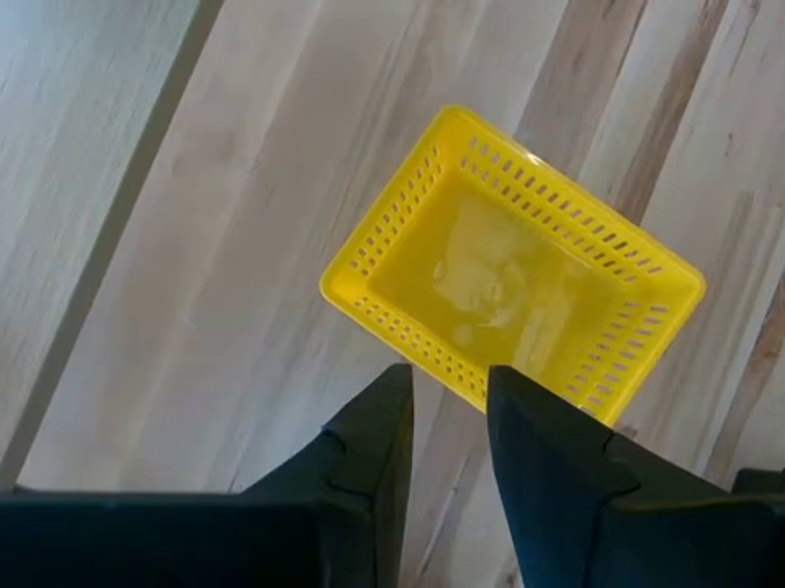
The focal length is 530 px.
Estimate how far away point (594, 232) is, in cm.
27.1
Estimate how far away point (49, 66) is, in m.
0.164
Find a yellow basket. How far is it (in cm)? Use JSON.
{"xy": [493, 270], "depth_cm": 30.8}
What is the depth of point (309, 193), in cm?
31.0
